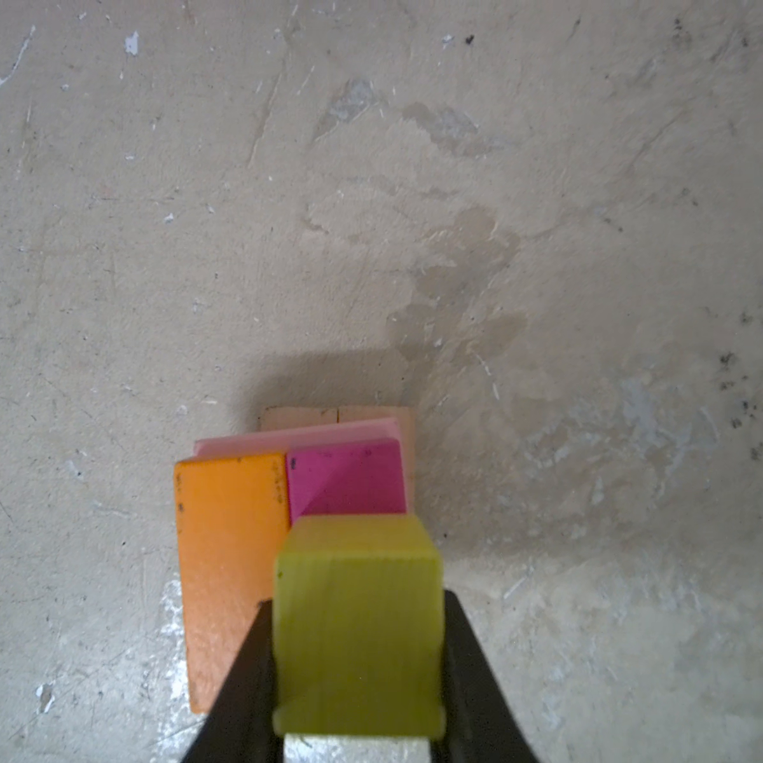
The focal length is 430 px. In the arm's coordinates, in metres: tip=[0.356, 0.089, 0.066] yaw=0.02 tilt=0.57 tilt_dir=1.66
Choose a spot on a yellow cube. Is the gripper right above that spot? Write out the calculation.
Yellow cube: at (357, 561)
Where the gripper would land: (341, 624)
Offset right in the image ≈ 0.003 m
Offset up in the image ≈ 0.018 m
Image right, in the arm's axes = (cos(yaw), sin(yaw)) = (cos(0.02), sin(0.02)) = (1.000, 0.020)
Image up, in the arm's axes = (-sin(yaw), cos(yaw)) = (-0.020, 1.000)
Move = offset right × image right + offset up × image up = 0.003 × (1.000, 0.020) + 0.018 × (-0.020, 1.000) = (0.003, 0.018) m
Target = tip + move = (0.356, 0.089) + (0.003, 0.018) = (0.359, 0.107) m
Distance to move = √(0.003² + 0.018²) = 0.018 m
Lined up (within 0.02 m)? 0.018 < 0.02, so yes
